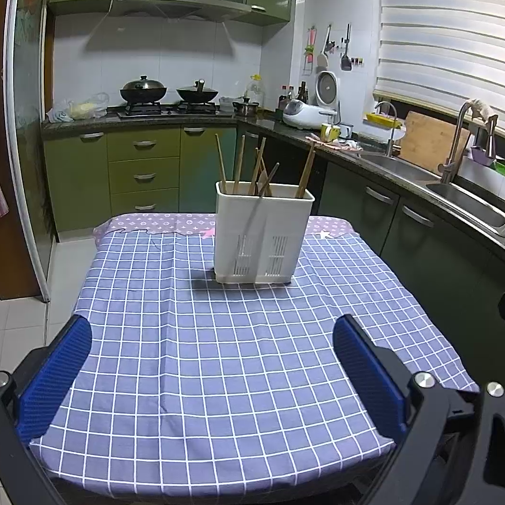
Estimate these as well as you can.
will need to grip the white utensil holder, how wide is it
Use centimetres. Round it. 14 centimetres
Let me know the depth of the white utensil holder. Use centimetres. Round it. 44 centimetres
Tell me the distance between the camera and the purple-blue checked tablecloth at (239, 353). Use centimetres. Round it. 36 centimetres
